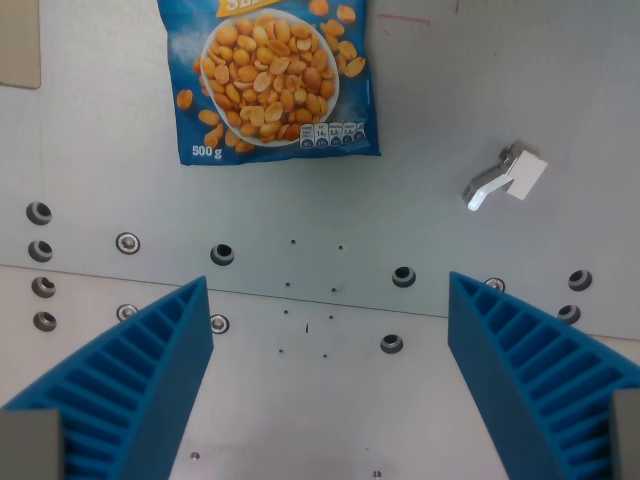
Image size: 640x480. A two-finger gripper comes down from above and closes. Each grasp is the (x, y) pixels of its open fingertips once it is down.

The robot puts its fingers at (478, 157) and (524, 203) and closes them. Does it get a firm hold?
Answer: Yes

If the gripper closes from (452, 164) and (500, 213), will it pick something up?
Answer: Yes

